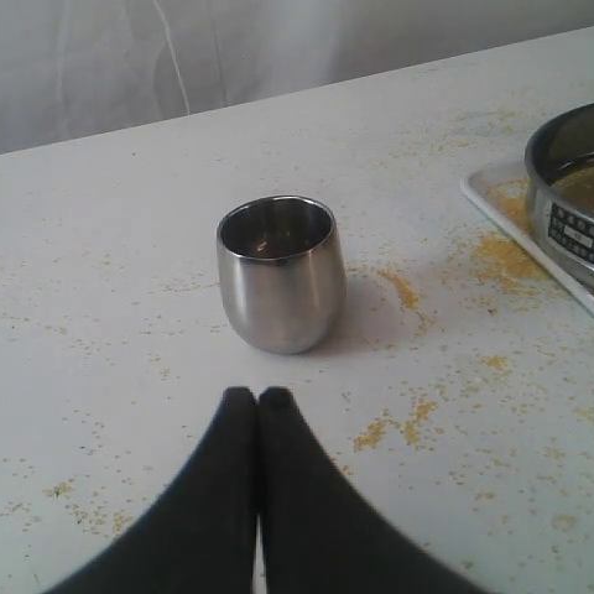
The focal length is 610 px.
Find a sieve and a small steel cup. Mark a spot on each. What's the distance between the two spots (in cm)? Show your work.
Sieve: at (587, 155), depth: about 47.2 cm
Small steel cup: at (279, 246), depth: about 36.7 cm
Offset in the image plane: about 25.3 cm
Depth offset = 47.2 - 36.7 = 10.5 cm
Distance = sqrt(offset in the image plane^2 + depth offset^2) = sqrt(25.3^2 + 10.5^2) = 27.4 cm
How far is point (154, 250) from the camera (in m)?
0.467
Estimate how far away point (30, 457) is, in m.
0.318
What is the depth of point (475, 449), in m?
0.286
